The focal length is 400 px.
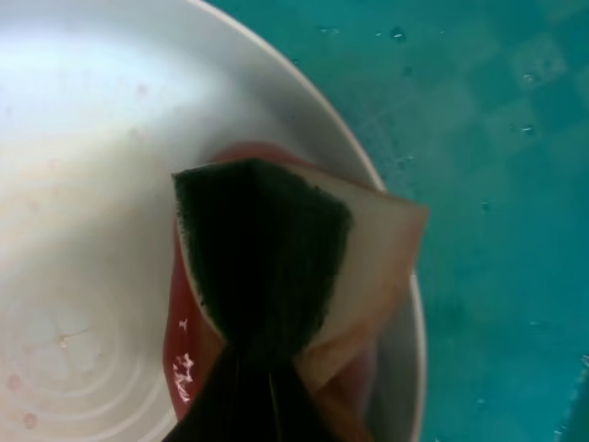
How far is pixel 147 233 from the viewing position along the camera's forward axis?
10.5 centimetres

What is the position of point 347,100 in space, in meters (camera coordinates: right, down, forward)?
(0.014, -0.033, 0.109)

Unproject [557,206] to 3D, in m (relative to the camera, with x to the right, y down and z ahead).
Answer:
(0.070, -0.004, 0.115)

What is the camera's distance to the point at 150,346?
0.107 m

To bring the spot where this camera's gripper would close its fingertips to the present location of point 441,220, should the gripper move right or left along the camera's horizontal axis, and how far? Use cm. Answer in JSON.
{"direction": "right", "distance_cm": 5.0}

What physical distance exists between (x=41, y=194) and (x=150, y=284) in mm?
39

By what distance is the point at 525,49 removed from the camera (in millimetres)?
112

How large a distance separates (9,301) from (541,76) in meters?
0.158

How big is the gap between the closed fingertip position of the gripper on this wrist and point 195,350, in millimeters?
20

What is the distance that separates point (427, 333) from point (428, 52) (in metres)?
0.076

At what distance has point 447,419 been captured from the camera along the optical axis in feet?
0.385

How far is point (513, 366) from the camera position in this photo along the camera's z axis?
4.62 inches

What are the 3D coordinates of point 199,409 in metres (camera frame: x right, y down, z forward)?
(-0.015, 0.030, 0.062)

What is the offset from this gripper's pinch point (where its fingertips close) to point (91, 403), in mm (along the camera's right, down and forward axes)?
(-47, 17, 13)

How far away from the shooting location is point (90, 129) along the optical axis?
102mm

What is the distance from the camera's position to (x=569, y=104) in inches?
4.46

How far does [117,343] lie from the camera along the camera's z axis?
0.350 feet

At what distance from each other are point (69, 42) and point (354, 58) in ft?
0.250

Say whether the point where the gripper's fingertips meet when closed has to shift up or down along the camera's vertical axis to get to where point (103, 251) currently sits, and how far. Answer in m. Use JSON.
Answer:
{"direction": "up", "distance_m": 0.026}

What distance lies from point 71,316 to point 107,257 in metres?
0.020

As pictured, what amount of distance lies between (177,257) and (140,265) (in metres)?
0.011

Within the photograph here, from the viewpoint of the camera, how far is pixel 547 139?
0.114m
